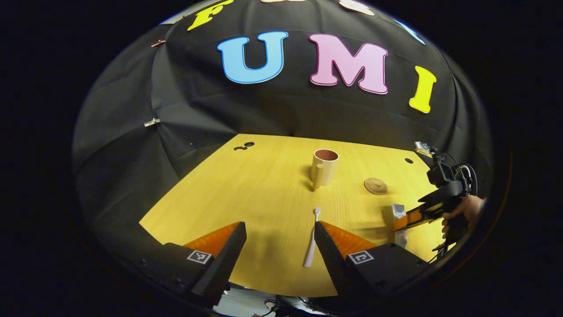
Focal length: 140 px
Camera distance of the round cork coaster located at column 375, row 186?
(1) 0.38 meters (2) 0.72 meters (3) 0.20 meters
1
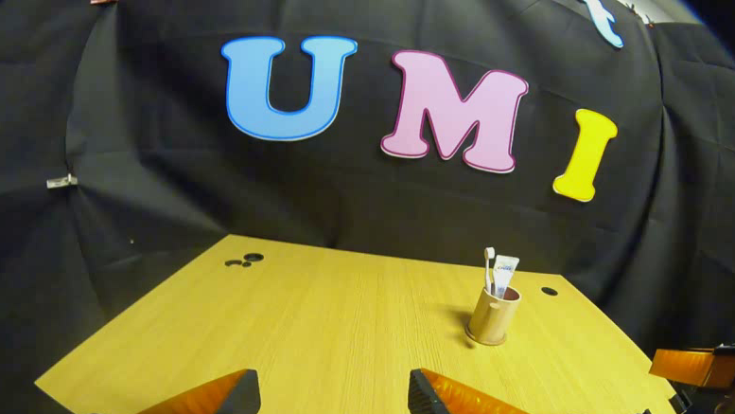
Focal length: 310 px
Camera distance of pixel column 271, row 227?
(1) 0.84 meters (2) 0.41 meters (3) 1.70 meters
1
